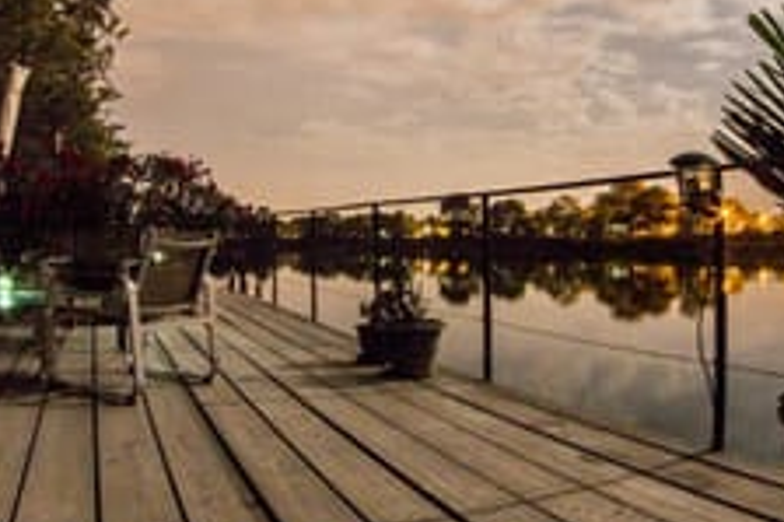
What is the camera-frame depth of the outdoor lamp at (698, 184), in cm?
289.8
